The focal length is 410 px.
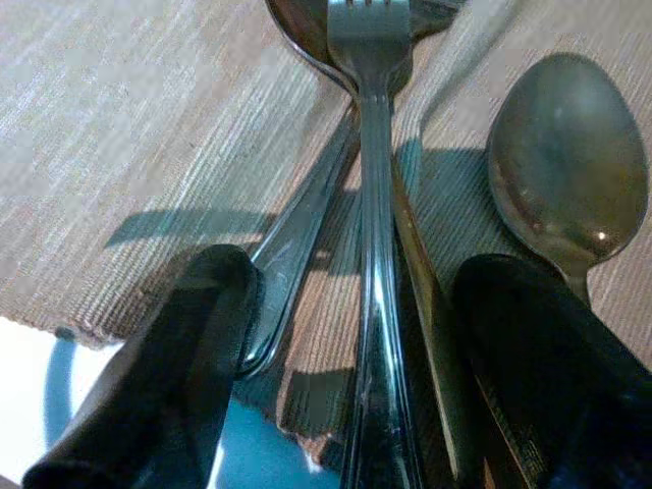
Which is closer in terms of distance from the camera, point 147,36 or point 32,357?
point 32,357

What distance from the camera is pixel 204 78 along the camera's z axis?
129 millimetres

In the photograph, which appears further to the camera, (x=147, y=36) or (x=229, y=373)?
(x=147, y=36)

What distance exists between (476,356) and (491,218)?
3.9cm

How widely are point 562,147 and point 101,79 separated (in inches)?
5.37

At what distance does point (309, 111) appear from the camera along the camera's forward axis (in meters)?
0.120

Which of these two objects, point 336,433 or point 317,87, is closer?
point 336,433

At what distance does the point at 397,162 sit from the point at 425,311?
42 millimetres

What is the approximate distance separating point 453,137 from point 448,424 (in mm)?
77

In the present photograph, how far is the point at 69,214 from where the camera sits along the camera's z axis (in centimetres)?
11.0

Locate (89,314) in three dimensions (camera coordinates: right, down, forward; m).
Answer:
(-0.057, 0.018, 0.098)

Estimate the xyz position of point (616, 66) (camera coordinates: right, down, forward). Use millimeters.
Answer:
(91, -54, 128)

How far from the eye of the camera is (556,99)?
109mm

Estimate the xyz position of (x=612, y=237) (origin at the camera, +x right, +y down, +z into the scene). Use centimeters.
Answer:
(6.8, 0.0, 9.7)

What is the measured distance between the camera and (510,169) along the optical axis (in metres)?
0.104

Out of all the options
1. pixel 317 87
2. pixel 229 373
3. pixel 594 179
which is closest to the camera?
pixel 229 373

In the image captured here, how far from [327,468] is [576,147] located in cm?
9.7

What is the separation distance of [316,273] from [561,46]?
10.8cm

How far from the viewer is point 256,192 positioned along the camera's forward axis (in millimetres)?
112

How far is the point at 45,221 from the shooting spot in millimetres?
110

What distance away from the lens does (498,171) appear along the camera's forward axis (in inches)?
4.14

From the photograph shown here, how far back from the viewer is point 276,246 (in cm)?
10.5

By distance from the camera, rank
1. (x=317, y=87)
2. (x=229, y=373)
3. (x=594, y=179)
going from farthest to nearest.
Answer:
1. (x=317, y=87)
2. (x=594, y=179)
3. (x=229, y=373)
